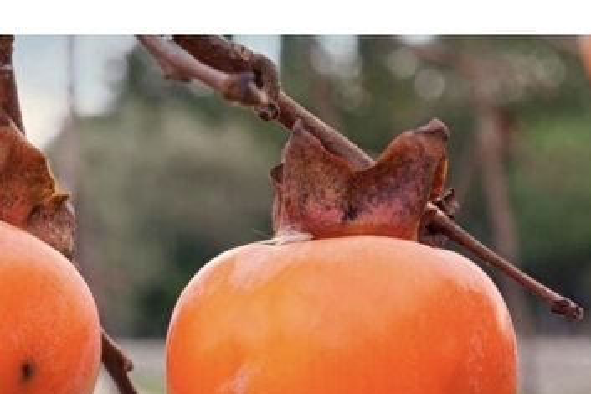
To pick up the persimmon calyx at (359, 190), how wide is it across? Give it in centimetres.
3.8
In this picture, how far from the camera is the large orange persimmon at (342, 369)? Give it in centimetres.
43.0
